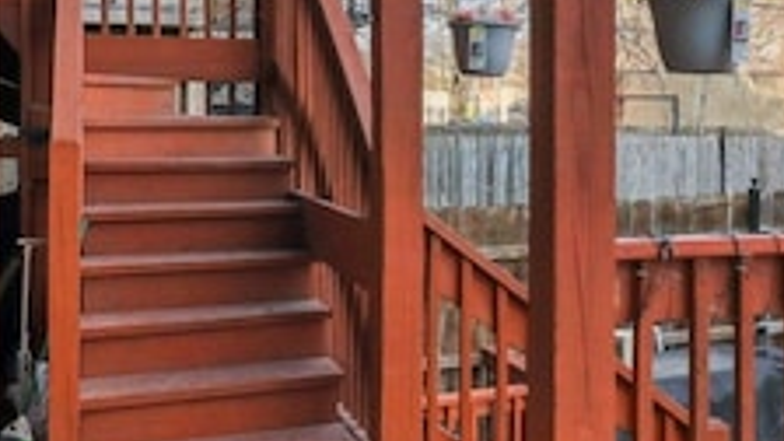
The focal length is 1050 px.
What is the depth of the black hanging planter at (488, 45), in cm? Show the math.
Edges: (449, 28), (520, 28)
True span ≈ 29.5 cm
Span in pixels = 520 − 449 = 71 px
Distance from the camera = focal length × true span / span in pixels = 1050 × 29.5 / 71 = 436.3 cm
